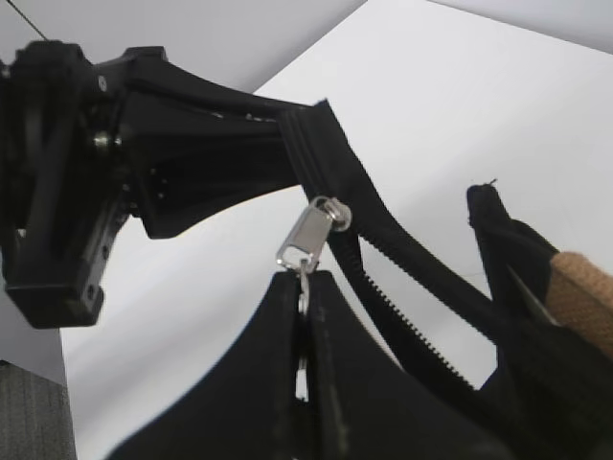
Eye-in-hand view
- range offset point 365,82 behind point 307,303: 17.5 inches
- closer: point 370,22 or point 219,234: point 219,234
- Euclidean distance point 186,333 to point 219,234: 4.6 inches
